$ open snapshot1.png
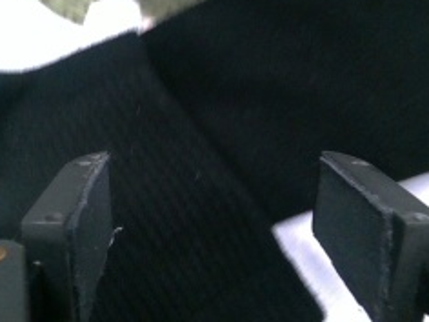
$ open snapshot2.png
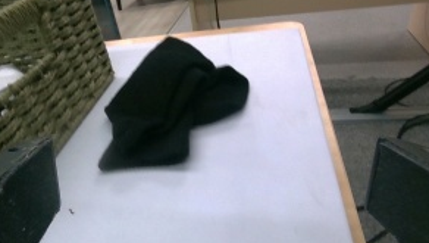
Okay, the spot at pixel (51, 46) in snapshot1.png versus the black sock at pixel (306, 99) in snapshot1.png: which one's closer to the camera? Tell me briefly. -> Going with the black sock at pixel (306, 99) in snapshot1.png.
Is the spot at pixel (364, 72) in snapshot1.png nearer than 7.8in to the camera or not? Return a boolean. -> True
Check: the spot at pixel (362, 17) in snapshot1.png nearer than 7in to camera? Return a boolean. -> True
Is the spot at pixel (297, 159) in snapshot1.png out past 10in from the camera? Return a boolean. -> False
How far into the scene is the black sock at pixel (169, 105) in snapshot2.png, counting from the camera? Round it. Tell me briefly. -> That's 10in.
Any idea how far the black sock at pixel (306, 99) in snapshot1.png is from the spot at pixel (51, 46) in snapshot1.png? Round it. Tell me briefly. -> My estimate is 5in.
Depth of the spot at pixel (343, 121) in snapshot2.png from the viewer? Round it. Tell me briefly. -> Estimated at 53in.
